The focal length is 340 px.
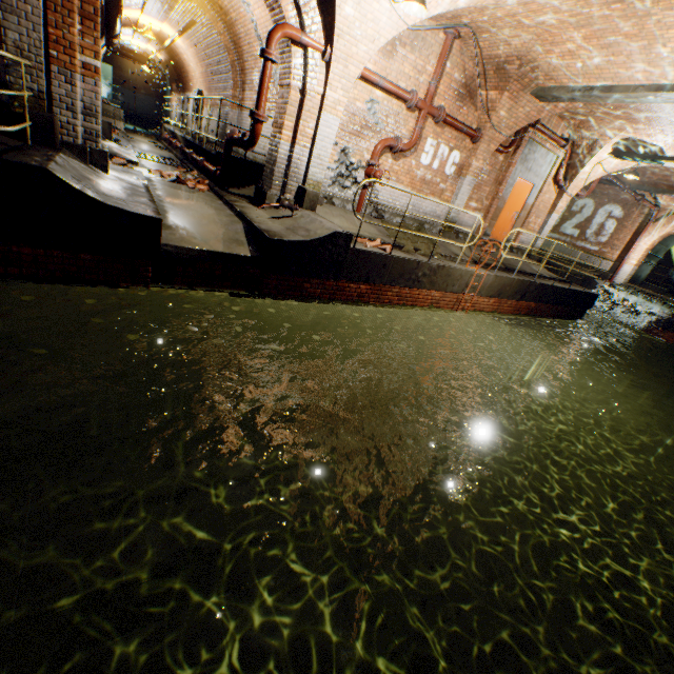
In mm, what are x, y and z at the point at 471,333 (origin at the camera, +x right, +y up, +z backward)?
(4271, 117, -10719)

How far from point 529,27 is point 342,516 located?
35.0ft

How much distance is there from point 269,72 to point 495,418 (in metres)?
12.2

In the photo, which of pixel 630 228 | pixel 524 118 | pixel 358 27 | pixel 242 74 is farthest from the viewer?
pixel 630 228

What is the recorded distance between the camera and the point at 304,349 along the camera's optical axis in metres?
7.66

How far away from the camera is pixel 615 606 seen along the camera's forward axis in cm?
738

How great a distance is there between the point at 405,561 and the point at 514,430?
24.3ft

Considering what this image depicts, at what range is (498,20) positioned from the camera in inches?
266

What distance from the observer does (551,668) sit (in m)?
6.07

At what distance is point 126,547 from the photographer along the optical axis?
5523mm

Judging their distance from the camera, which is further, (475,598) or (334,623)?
(475,598)

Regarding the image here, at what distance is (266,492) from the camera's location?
23.3 ft

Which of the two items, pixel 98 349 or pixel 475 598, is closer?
pixel 98 349

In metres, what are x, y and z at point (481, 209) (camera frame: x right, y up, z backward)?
(4.84, 4.28, -11.27)

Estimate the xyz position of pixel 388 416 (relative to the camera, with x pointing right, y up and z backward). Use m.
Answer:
(1.52, -2.36, -10.00)

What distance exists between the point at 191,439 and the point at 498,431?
396 inches

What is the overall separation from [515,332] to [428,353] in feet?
13.9

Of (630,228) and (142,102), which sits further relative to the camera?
(142,102)

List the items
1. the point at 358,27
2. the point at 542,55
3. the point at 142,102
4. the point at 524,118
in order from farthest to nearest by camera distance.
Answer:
the point at 142,102
the point at 524,118
the point at 542,55
the point at 358,27

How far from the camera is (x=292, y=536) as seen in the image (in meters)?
6.63

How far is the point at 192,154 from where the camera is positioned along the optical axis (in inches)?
469

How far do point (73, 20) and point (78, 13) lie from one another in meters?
0.21

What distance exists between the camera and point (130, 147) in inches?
449
